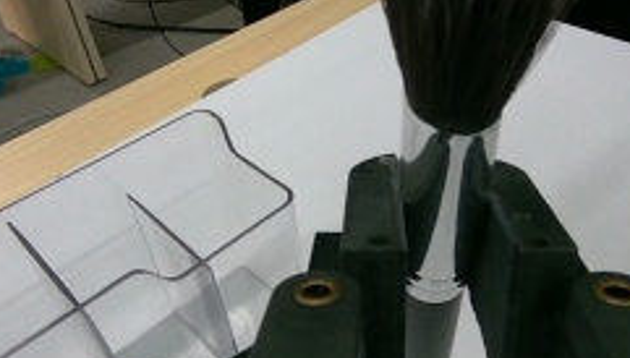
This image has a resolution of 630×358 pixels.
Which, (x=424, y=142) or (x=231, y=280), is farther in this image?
(x=231, y=280)

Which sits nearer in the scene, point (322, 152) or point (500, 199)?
point (500, 199)

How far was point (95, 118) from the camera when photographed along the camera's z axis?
0.477 metres

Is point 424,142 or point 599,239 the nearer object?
point 424,142

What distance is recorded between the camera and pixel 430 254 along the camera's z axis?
0.092 m

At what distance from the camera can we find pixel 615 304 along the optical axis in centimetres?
6.4

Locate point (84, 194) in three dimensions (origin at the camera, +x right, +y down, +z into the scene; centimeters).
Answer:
(-8.8, 0.6, 23.4)

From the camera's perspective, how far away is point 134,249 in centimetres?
26.2

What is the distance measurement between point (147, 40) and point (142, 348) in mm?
1853

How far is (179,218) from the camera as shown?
271 millimetres

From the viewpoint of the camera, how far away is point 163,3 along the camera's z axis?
2126 mm

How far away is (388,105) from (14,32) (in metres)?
1.934

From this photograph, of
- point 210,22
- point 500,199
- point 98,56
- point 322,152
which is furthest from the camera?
point 210,22

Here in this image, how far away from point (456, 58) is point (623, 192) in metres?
0.317

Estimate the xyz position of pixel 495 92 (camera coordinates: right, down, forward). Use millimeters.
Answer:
(24, -12, 74)

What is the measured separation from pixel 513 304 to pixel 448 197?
0.018m

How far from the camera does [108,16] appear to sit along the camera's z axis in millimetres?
2061

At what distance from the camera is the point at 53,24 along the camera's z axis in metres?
1.707

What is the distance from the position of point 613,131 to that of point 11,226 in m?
0.359

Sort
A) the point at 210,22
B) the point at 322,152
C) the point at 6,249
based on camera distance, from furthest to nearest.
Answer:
the point at 210,22 > the point at 322,152 > the point at 6,249

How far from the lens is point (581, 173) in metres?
0.349

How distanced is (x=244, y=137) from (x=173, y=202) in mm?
149

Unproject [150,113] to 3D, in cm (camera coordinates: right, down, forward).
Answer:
(-13.1, -5.3, 47.6)
